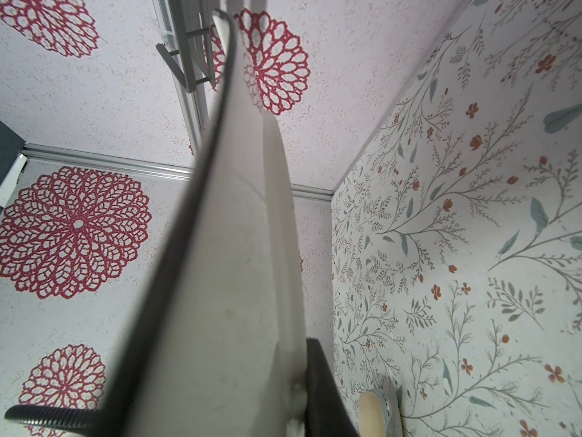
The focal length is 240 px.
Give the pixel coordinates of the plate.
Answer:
(230, 283)

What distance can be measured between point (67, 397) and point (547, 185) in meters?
0.907

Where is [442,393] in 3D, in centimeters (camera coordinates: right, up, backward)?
(17.8, -19.2, -29.2)

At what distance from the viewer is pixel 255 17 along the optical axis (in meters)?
0.391

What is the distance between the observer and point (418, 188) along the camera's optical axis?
0.373 m

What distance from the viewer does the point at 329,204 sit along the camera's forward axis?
0.869 m

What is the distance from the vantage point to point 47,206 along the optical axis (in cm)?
69.0

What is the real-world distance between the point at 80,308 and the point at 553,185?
2.939 ft

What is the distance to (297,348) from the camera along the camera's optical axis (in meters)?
0.081

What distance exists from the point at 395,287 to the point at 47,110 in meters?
0.866

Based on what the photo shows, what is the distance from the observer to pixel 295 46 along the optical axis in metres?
0.428

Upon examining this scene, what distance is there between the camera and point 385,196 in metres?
0.470

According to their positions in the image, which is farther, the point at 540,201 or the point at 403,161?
the point at 403,161

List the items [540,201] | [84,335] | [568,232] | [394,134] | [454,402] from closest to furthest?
[568,232]
[540,201]
[454,402]
[394,134]
[84,335]

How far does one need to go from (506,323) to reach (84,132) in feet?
3.032

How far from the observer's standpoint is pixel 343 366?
56.7 cm

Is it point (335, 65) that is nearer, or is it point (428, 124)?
point (428, 124)

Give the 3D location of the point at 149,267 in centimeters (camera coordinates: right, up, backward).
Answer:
(-39.7, -12.8, -68.4)
